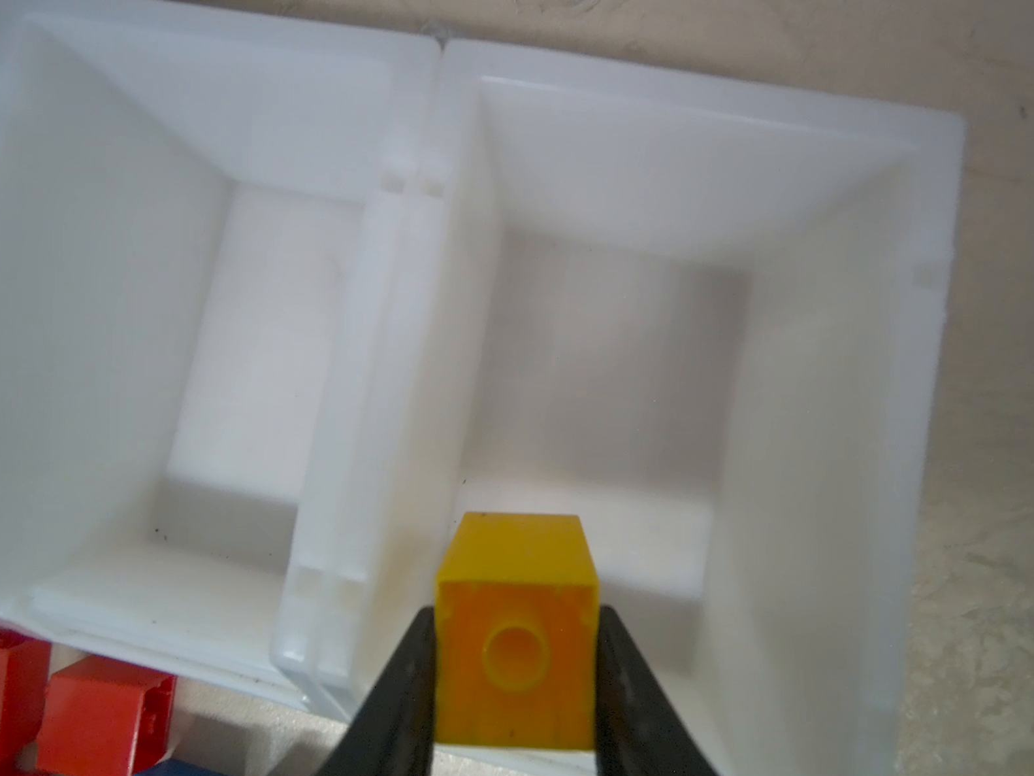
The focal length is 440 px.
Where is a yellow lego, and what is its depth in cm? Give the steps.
Position in the image: (517, 578)
Edges: (435, 627), (596, 633)
Size in the image = √((596 - 435)² + (633 - 627)²) = 161 px
Physical size ≈ 3.0 cm
Depth = focal length × physical size / size in the image = 440 × 3.0 / 161 = 8.2 cm
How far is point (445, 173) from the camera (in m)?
0.104
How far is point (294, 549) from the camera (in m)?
0.099
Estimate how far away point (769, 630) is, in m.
0.120
